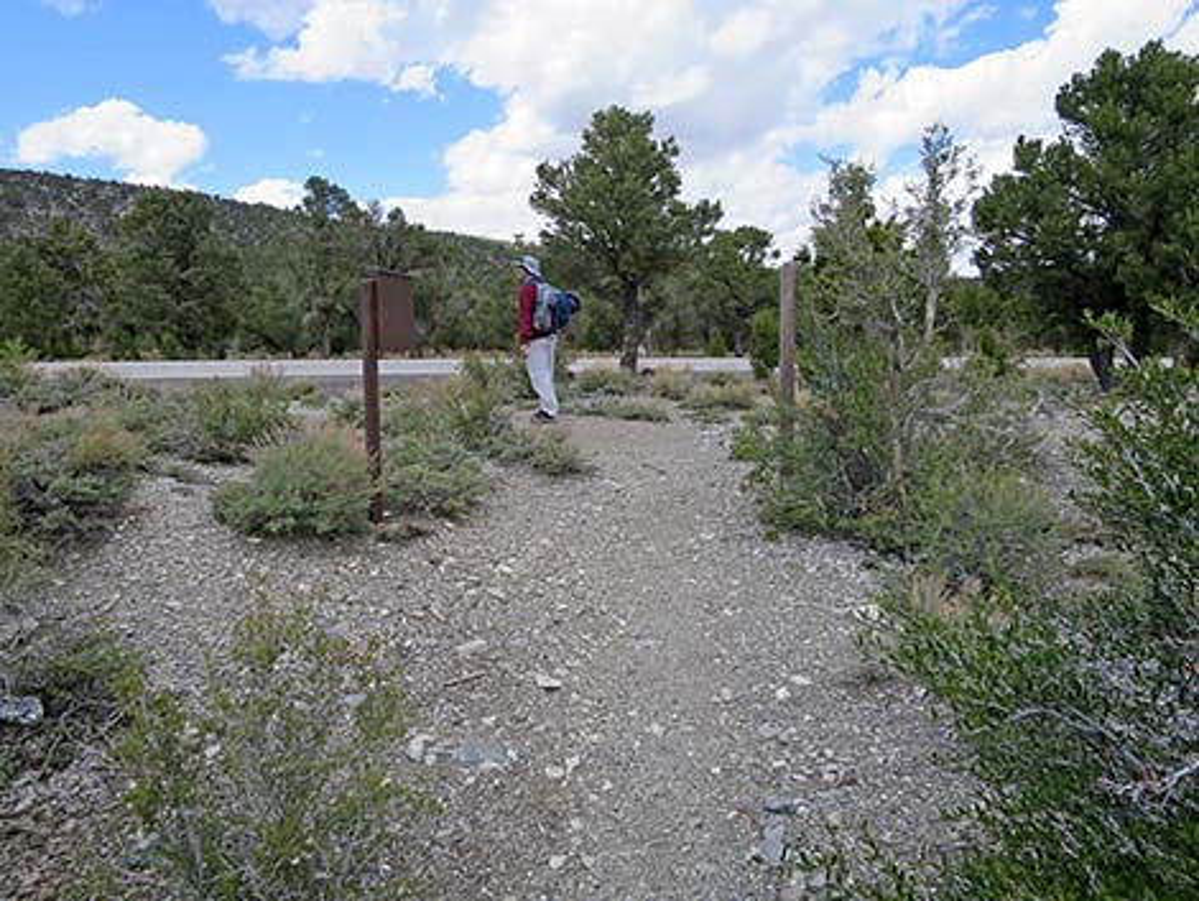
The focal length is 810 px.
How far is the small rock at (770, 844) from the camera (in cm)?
267.6
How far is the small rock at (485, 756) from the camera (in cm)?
324.0
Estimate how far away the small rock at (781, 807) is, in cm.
287.1
